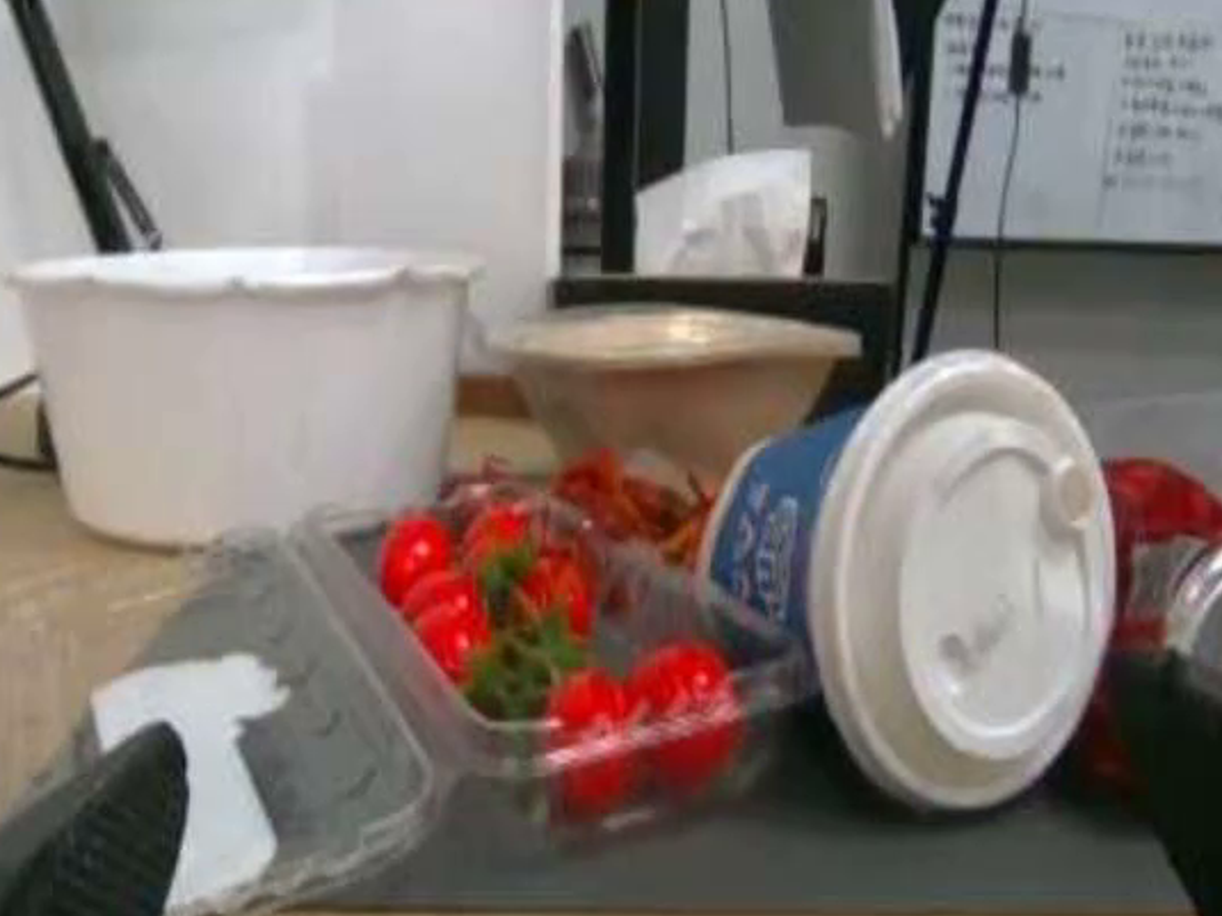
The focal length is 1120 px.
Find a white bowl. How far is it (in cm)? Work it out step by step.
Position in the image: (238, 387)
Endpoints: (47, 404), (456, 386)
Apparent size = sqrt((456 - 47)**2 + (404 - 386)**2) = 409 px
Actual size ~ 18.1 cm
Depth = focal length * actual size / apparent size = 1120 * 18.1 / 409 = 49.6 cm
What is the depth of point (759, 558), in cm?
32.2
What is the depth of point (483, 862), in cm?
26.7
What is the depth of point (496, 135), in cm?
75.9
